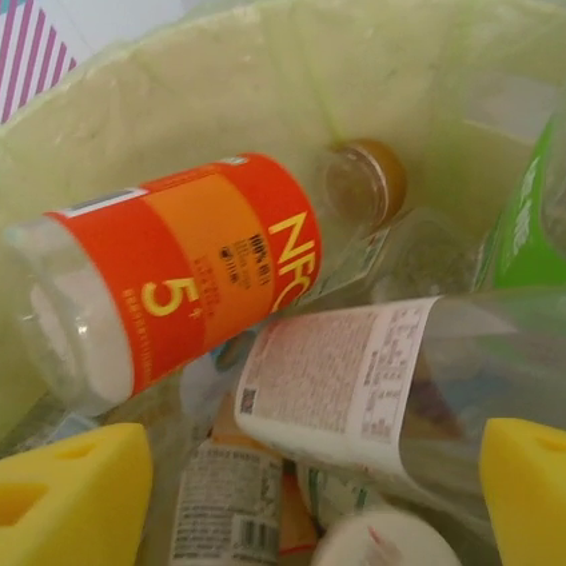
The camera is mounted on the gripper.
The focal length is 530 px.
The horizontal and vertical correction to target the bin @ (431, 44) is 4.8 cm to the right and 5.4 cm up.
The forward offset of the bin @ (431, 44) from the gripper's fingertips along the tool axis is 15.5 cm.
